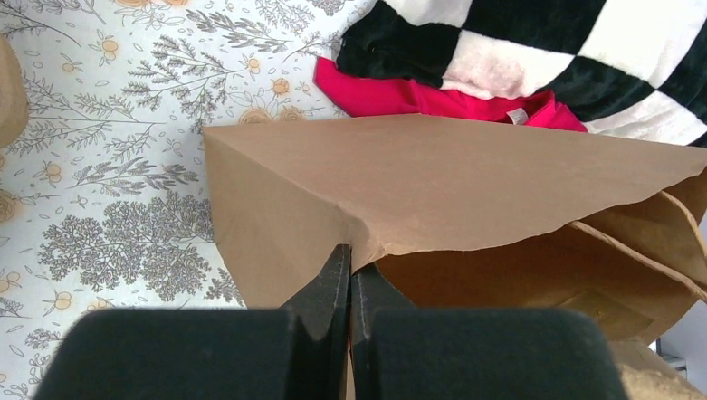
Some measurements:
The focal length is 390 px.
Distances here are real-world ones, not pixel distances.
pixel (367, 0) / pixel (125, 229) distance = 39.6 cm.
pixel (106, 271) / pixel (306, 4) distance = 36.6 cm.
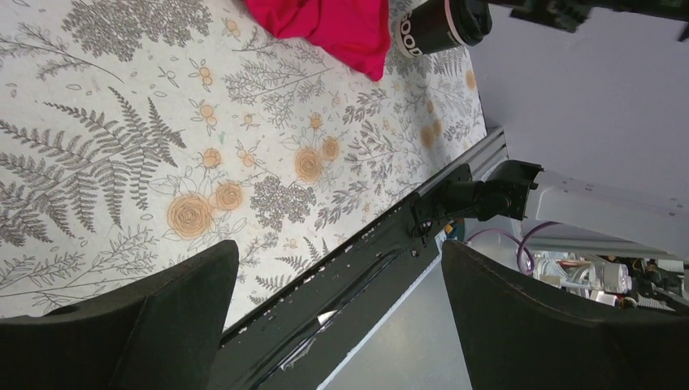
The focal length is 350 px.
pixel (396, 262) / pixel (597, 304) distance = 44.3 cm.
pixel (311, 233) / pixel (340, 293) distance = 9.0 cm.
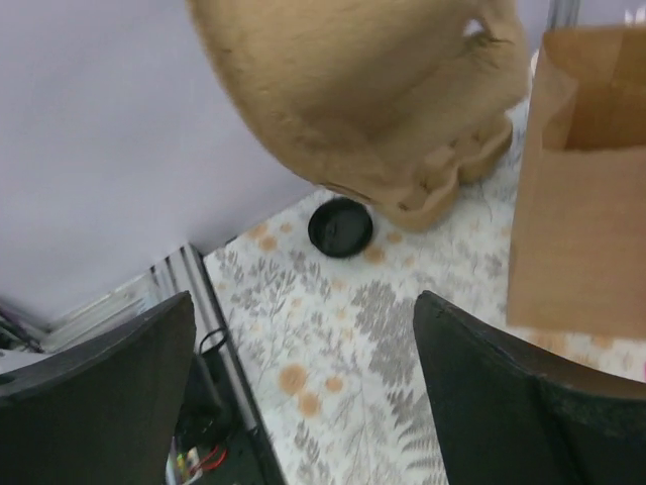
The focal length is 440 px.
pixel (32, 180) / pixel (354, 389) distance = 48.2 cm.
pixel (552, 361) / pixel (593, 199) distance = 25.2 cm.
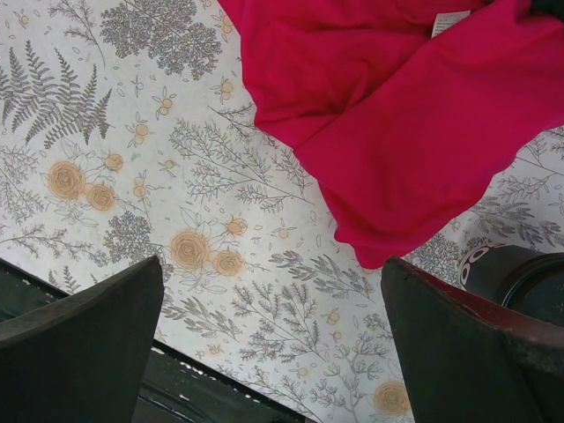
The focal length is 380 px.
pixel (357, 314) / pixel (292, 377) distance = 9.8 cm.
pixel (520, 224) / pixel (284, 290) distance = 23.2 cm.
